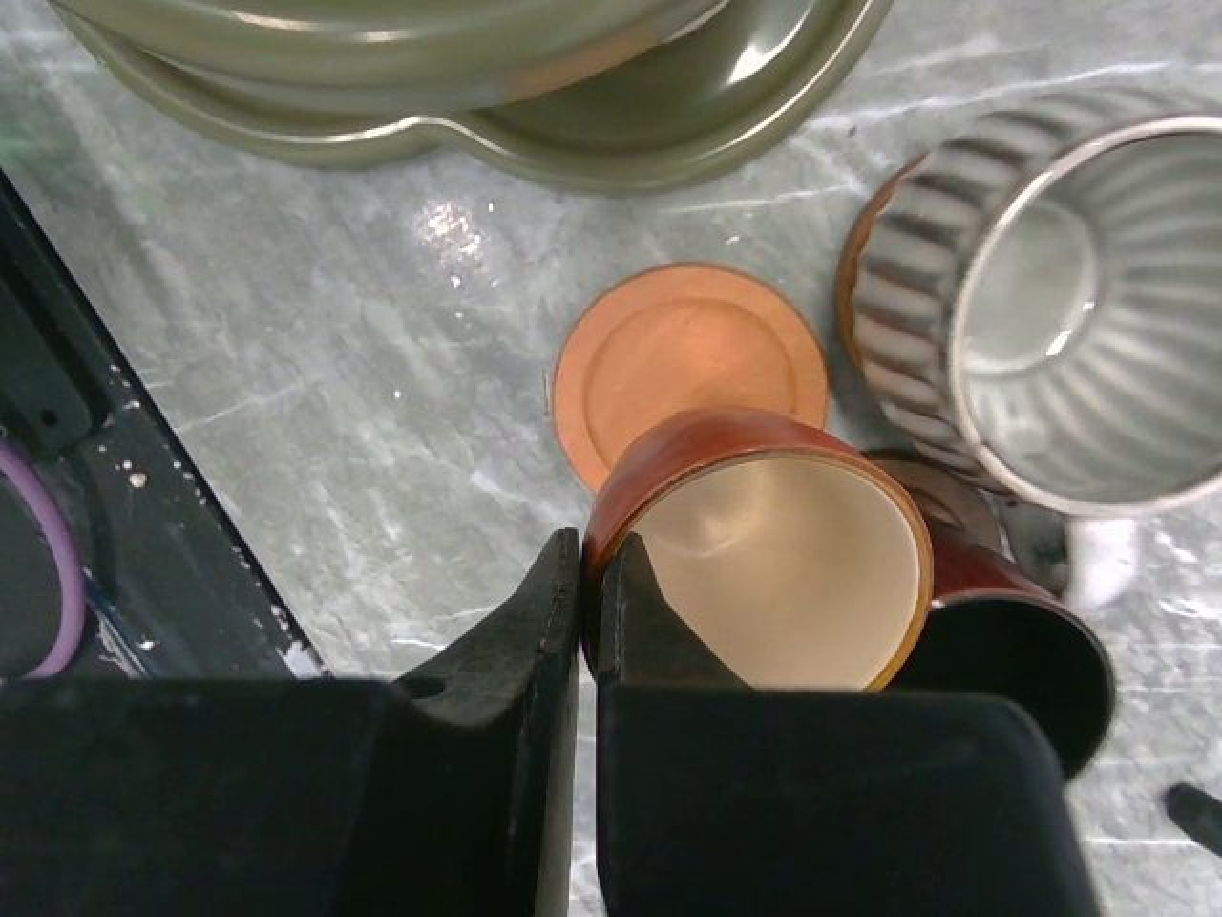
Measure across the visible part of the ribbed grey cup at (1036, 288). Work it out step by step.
True size ≈ 9.2 cm
Edges: (1036, 100), (1036, 501)
Size in the image = 501 − 100 = 401 px
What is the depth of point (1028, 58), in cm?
21.6
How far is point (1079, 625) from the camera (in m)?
0.173
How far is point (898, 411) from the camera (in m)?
0.195
